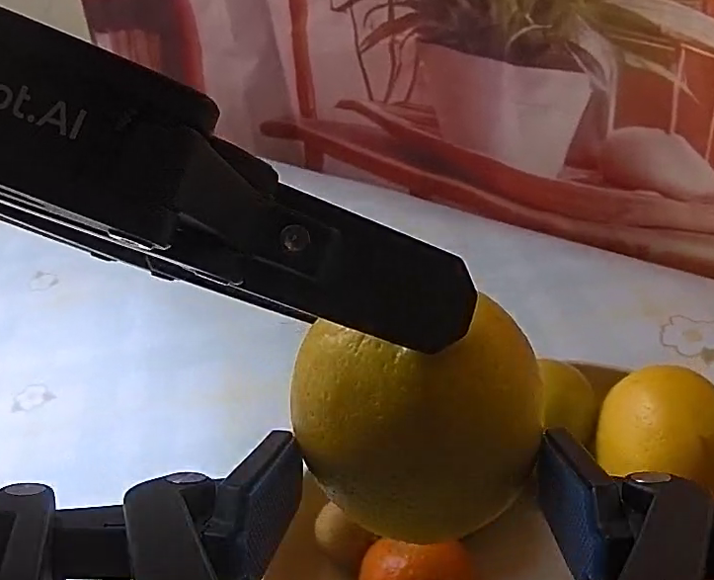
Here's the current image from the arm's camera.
Let me know the depth of the large yellow citrus at (413, 428).
122 millimetres.

Let me know the depth of the tangerine at (413, 567).
223 millimetres.

Let me know the depth of point (463, 180).
564 millimetres.

Let me know the depth of point (439, 148).
568 millimetres.

Let me know the depth of point (295, 286).
112 millimetres.

